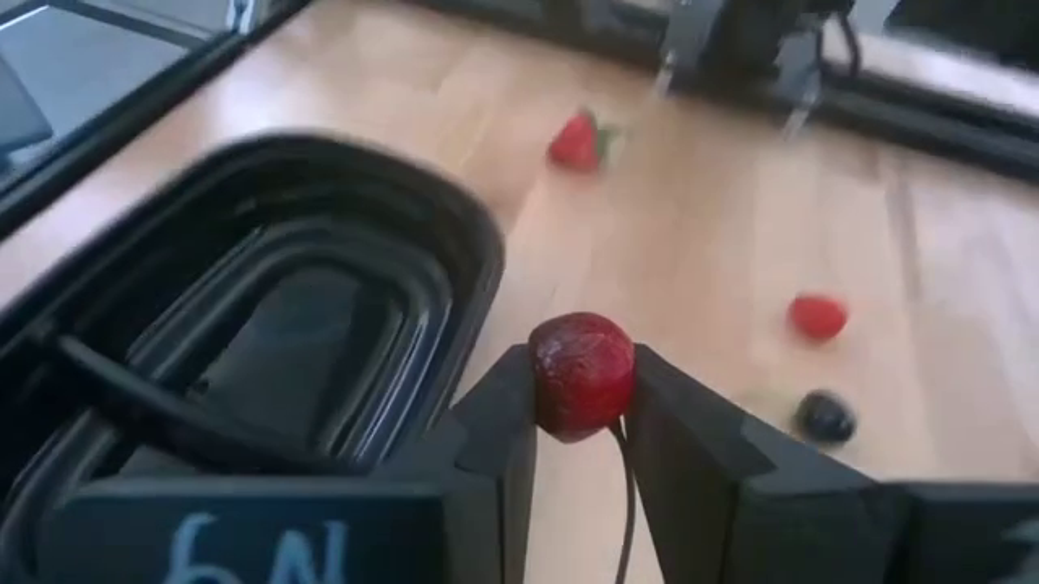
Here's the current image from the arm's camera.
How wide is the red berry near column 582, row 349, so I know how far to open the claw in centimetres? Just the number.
1.7

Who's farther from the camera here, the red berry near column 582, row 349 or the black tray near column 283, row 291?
black tray

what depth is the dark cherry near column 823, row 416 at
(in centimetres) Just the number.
24.7

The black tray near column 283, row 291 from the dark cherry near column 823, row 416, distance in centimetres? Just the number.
26.6

